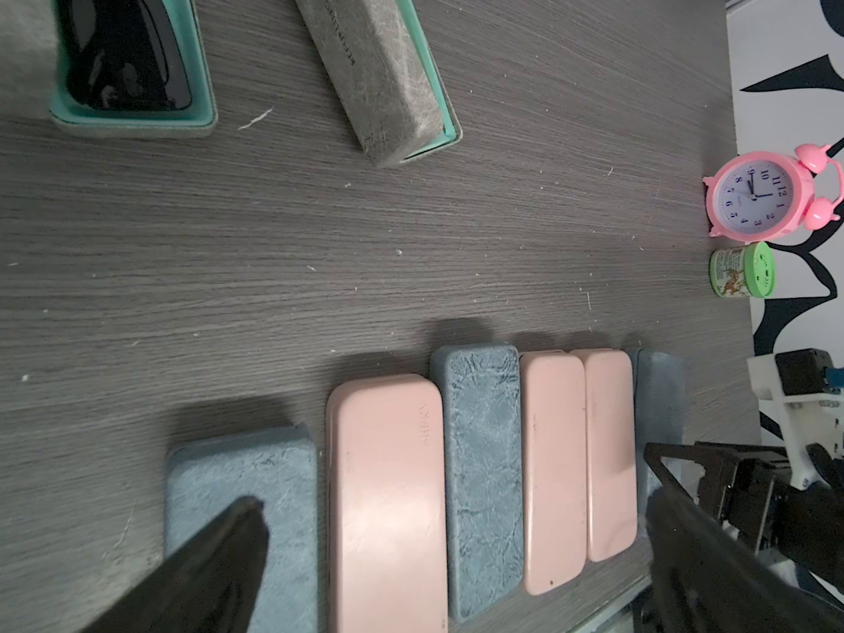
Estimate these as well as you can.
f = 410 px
In which direction and by how much should the end effector translate sideways to align with the smooth pink case located at (x=386, y=433), in meters? Roughly is fine.

left: 0.03 meters

How far does the hand have to reach forward to get level with the smooth pink case located at (x=386, y=433), in meters? Roughly is fine.

about 0.11 meters

